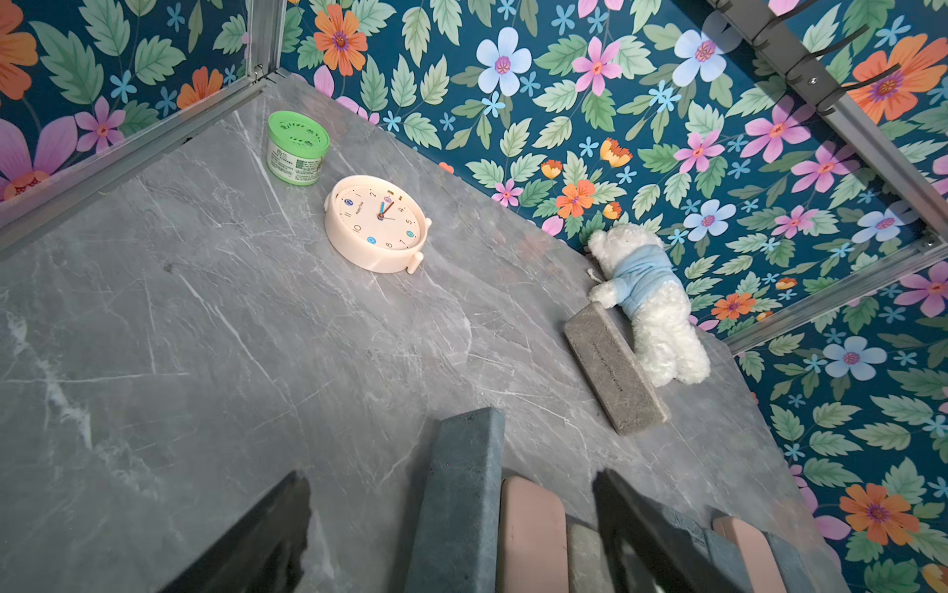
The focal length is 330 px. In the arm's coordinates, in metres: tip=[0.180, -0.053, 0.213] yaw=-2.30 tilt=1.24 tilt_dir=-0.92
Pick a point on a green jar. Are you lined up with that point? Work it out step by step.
Green jar: pixel (298, 149)
Where the gripper would land if it went straight down: (313, 561)
Offset right in the image ≈ -0.126 m
Offset up in the image ≈ 0.349 m
Image right, in the arm's axes = (cos(yaw), sin(yaw)) = (cos(-2.30), sin(-2.30)) = (-0.666, -0.746)
Image up, in the arm's axes = (-sin(yaw), cos(yaw)) = (0.746, -0.666)
Move = offset right · image right + offset up · image up = -0.126 · (-0.666, -0.746) + 0.349 · (0.746, -0.666) = (0.344, -0.138) m
New position = tip + move = (0.180, -0.053) + (0.344, -0.138) = (0.524, -0.191) m
Distance to move = √(0.344² + (-0.138)²) = 0.371 m
Lined up (within 0.02 m)? 0.371 ≥ 0.02, so no
